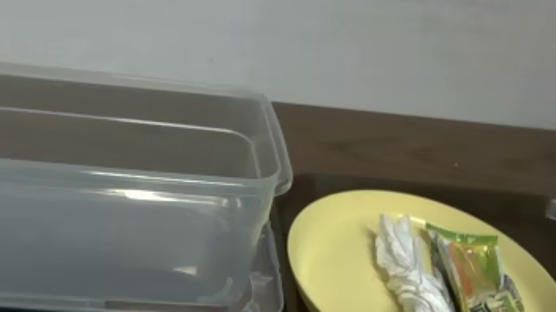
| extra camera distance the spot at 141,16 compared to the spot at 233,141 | 0.17 metres |
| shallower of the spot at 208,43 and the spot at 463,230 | The spot at 463,230 |
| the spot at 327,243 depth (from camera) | 0.39 metres |
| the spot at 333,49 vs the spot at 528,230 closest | The spot at 528,230 |
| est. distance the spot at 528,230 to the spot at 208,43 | 0.37 metres |
